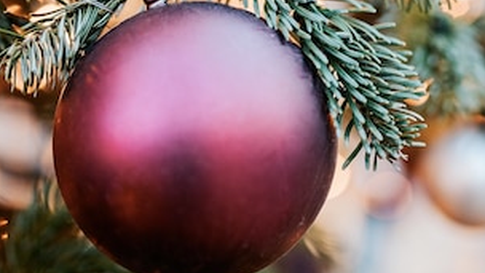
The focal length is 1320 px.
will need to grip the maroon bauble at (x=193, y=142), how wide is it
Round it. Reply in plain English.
Just about 3 inches.
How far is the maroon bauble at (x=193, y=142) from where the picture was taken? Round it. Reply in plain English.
It's 14 inches away.
